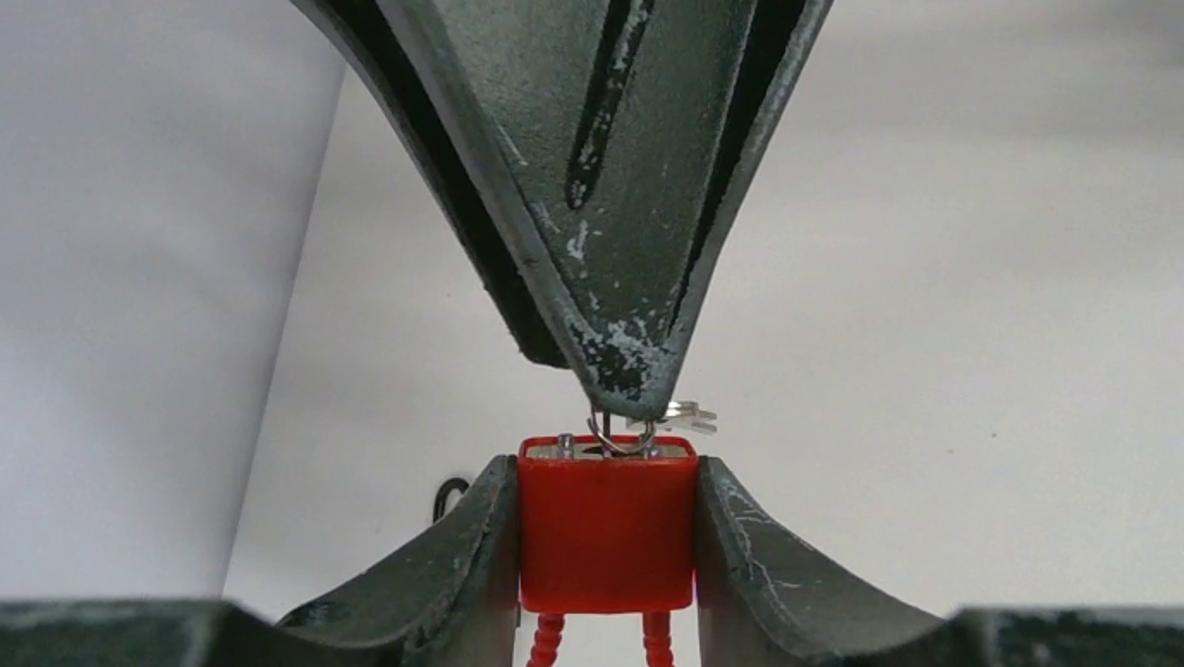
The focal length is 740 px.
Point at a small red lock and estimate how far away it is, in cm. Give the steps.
Location: (607, 507)
Edges: (608, 458), (608, 612)
Size in pixels = 612 - 458 = 154 px
Physical size ≈ 3.0 cm
Distance from the camera = focal length × physical size / size in pixels = 740 × 3.0 / 154 = 14.4 cm
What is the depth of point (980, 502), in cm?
37.2
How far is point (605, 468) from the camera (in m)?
0.133
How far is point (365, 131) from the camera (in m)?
0.647
